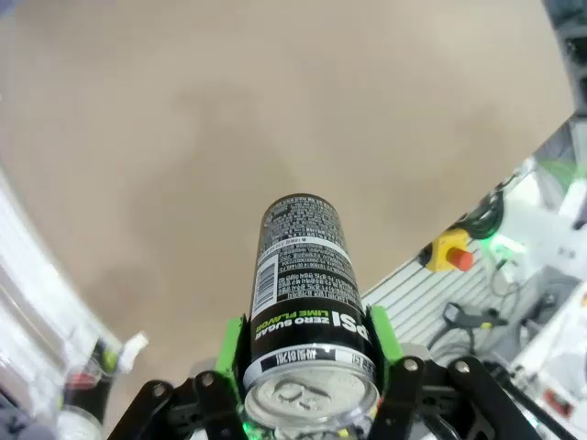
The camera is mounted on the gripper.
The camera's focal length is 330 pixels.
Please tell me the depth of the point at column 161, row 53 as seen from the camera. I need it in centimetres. around 30.9 centimetres
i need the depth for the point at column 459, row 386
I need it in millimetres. around 90 millimetres
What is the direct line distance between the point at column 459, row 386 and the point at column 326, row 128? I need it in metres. around 0.333 metres
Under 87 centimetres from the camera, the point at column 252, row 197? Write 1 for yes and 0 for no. 1
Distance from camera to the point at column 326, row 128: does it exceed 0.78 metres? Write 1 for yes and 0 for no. 0
